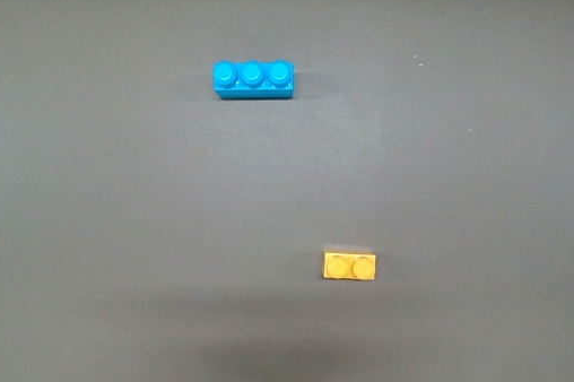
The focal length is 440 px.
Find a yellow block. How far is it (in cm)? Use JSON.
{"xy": [355, 266], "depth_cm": 53.0}
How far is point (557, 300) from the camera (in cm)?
57.3
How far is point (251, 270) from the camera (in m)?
0.580
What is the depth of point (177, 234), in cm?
57.7
